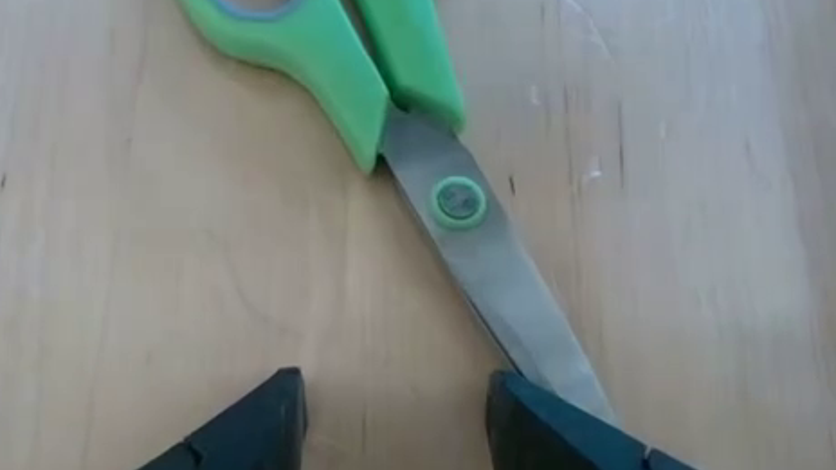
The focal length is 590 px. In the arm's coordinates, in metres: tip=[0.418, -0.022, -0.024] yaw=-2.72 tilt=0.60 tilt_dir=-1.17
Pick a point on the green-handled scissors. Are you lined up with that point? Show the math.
Green-handled scissors: pixel (427, 168)
Going straight down, the gripper lands at: (392, 400)
Offset right in the picture ≈ 0.008 m
Offset up in the picture ≈ 0.045 m
Picture right, in the arm's axes = (cos(yaw), sin(yaw)) = (cos(-2.72), sin(-2.72)) = (-0.912, -0.409)
Picture up, in the arm's axes = (-sin(yaw), cos(yaw)) = (0.409, -0.912)
Move = offset right × picture right + offset up × picture up = 0.008 × (-0.912, -0.409) + 0.045 × (0.409, -0.912) = (0.011, -0.044) m
Target = tip + move = (0.418, -0.022) + (0.011, -0.044) = (0.429, -0.066) m
Length of the move = √(0.011² + (-0.044)²) = 0.045 m
Lined up (within 0.02 m)? 0.045 ≥ 0.02, so no
